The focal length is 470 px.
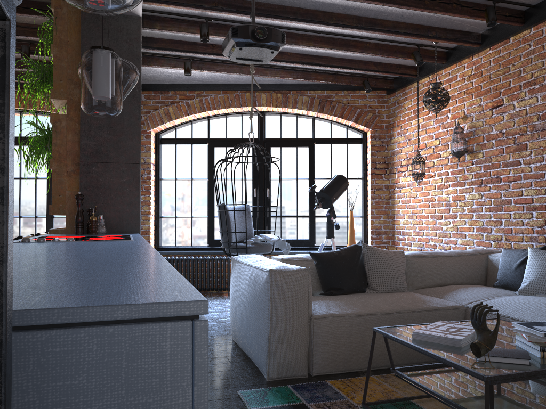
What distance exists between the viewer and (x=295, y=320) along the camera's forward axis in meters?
2.76

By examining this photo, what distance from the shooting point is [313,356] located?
9.23ft

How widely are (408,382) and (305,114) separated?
4.77 meters

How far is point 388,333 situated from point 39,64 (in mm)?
3046

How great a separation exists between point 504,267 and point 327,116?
3336mm

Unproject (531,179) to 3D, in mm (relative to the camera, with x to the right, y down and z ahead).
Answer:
(2207, -242, 4031)

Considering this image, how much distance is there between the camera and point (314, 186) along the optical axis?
5341mm

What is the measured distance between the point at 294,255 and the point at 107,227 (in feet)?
4.57

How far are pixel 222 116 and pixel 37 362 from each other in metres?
6.19

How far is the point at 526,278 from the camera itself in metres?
3.32

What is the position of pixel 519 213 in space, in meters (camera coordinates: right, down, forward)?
(2.17, 0.05, 4.15)

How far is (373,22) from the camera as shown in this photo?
165 inches

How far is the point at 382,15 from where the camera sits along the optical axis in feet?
13.6

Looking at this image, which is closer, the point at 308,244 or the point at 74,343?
the point at 74,343

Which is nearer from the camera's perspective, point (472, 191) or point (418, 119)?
point (472, 191)

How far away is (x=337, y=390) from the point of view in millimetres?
2562

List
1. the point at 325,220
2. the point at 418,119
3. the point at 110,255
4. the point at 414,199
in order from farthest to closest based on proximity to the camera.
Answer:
the point at 325,220 > the point at 414,199 > the point at 418,119 > the point at 110,255

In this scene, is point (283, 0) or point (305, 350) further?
point (283, 0)

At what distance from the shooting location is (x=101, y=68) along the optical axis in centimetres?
229

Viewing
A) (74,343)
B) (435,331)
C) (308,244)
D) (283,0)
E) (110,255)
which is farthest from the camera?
(308,244)

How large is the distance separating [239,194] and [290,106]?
3802cm

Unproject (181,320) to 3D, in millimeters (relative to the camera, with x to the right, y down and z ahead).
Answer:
(-109, 135, 563)

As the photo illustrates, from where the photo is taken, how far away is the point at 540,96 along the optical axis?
13.0 ft
